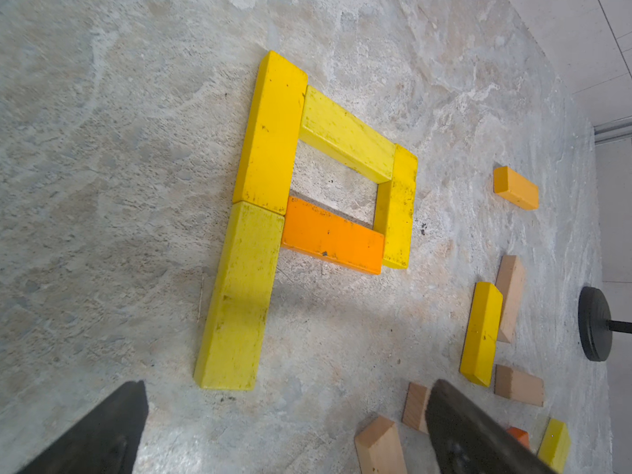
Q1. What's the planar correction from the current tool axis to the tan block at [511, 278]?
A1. Right 24.3 cm, down 10.6 cm

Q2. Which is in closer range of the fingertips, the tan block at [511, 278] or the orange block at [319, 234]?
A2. The orange block

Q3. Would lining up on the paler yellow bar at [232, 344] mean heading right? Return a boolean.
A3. False

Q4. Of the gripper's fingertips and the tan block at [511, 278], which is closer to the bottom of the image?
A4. The gripper's fingertips

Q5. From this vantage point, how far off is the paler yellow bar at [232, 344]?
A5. 14.5 cm

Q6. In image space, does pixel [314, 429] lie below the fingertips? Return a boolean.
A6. True

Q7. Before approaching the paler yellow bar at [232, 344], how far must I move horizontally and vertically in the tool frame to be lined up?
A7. Left 2.6 cm, down 2.7 cm

